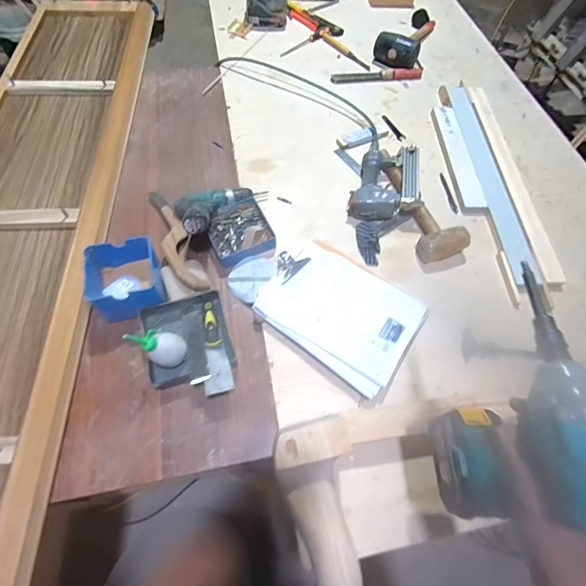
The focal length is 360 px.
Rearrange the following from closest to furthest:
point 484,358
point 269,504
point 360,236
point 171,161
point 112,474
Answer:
point 112,474 → point 484,358 → point 360,236 → point 171,161 → point 269,504

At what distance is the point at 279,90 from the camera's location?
1.06m

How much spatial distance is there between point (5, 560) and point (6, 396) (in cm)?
24.6

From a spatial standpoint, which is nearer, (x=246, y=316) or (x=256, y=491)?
(x=246, y=316)

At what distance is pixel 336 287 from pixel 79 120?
0.82m

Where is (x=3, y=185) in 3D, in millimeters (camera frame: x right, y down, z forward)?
(-683, -253, 837)

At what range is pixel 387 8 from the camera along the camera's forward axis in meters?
1.28

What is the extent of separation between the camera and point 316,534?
0.51 meters

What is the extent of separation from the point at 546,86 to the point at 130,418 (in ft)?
8.71

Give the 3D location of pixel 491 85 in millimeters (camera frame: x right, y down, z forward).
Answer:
(611, -639, 1094)

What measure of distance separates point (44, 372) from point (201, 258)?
14.26 inches

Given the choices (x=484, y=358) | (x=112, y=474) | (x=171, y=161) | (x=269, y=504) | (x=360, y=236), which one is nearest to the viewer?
(x=112, y=474)

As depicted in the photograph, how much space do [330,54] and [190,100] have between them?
484 millimetres

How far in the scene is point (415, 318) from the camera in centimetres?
71.9

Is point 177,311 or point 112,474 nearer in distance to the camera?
point 112,474

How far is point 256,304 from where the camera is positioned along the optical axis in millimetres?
720

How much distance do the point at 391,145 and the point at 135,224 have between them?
69.5 cm

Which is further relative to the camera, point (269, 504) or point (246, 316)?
point (269, 504)

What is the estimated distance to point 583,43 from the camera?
5.458 feet

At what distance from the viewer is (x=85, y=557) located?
1.07m

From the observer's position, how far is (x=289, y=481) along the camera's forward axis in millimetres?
526

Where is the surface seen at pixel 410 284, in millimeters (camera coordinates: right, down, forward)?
(257, -18, 774)

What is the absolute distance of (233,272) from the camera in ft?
2.54
